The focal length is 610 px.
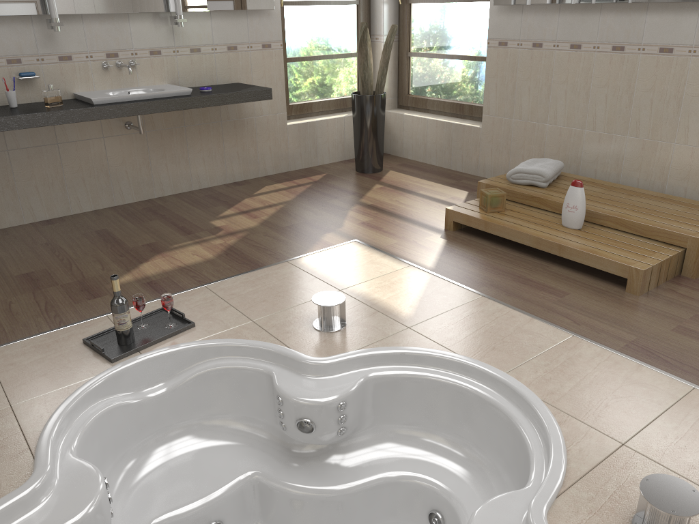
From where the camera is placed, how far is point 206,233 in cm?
385

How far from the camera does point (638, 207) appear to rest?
348 centimetres

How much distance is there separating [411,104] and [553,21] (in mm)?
1711

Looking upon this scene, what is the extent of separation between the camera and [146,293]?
3050 mm

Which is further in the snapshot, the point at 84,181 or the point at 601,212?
the point at 84,181

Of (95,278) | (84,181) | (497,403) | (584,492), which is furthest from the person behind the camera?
(84,181)

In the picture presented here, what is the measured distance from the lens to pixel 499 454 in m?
2.28

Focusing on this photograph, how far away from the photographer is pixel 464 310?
282 centimetres

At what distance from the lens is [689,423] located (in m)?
2.03

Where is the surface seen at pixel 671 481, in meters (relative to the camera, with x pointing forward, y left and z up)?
(1.61, -0.86, -0.58)

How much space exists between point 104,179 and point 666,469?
3.87 meters

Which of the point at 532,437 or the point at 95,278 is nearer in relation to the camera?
the point at 532,437

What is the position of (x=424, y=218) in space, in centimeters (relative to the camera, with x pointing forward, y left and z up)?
(403, -50, 29)

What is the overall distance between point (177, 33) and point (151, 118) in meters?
0.63

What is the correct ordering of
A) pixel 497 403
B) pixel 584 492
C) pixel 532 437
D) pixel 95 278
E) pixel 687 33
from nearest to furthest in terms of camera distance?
1. pixel 584 492
2. pixel 532 437
3. pixel 497 403
4. pixel 95 278
5. pixel 687 33

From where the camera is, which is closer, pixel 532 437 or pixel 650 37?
pixel 532 437

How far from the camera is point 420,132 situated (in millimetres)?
5407

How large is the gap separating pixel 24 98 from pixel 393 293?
2722mm

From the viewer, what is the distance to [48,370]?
241 cm

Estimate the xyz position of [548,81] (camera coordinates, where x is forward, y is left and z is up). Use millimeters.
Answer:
(4274, -1405, 1275)

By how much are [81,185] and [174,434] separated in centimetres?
239

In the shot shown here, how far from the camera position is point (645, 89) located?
3.76 meters

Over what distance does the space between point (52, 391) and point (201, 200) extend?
243 cm
